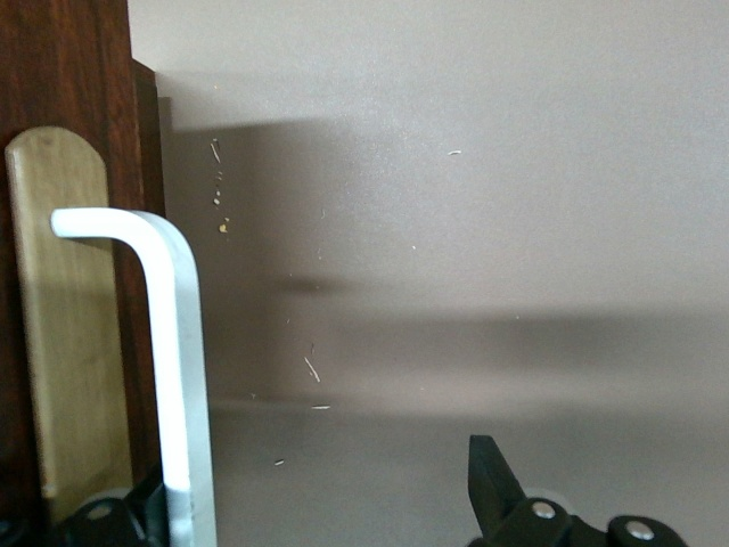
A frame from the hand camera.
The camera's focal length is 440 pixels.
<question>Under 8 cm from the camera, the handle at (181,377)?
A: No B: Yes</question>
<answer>A</answer>
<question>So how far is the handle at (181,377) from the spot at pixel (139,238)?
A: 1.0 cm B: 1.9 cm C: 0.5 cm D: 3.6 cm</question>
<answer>D</answer>
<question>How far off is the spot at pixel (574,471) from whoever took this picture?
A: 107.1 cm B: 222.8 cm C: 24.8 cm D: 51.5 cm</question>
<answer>C</answer>
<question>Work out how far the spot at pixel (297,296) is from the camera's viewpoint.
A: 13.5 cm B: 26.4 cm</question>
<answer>B</answer>
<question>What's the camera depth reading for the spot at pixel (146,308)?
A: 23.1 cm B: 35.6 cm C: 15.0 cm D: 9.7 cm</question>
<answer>C</answer>
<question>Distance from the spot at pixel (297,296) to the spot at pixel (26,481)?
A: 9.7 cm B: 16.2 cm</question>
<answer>B</answer>
